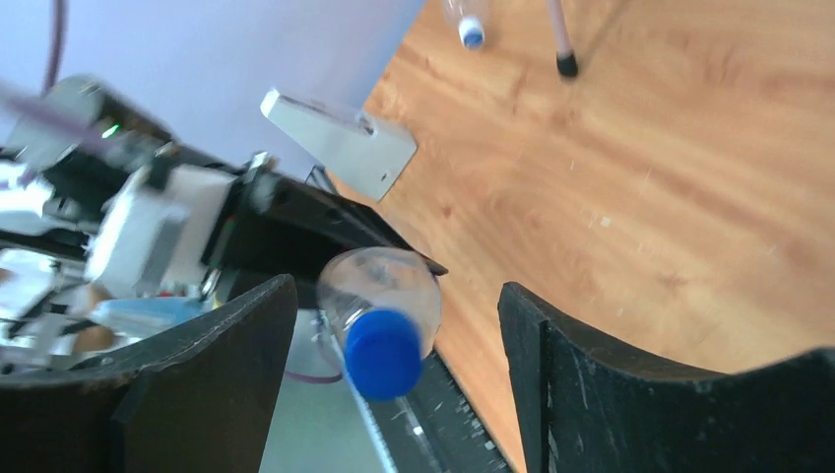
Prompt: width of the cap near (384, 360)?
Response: roughly 2.8 cm

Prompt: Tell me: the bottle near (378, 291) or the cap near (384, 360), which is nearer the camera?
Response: the cap

